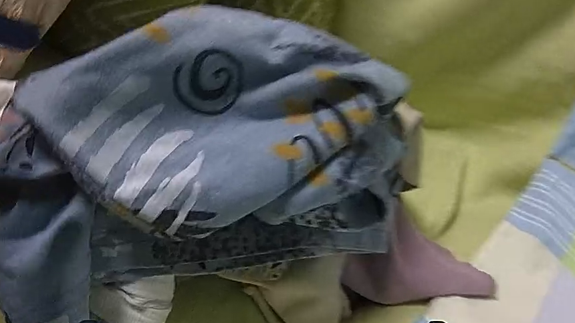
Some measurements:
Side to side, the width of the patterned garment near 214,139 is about 11.3 cm.
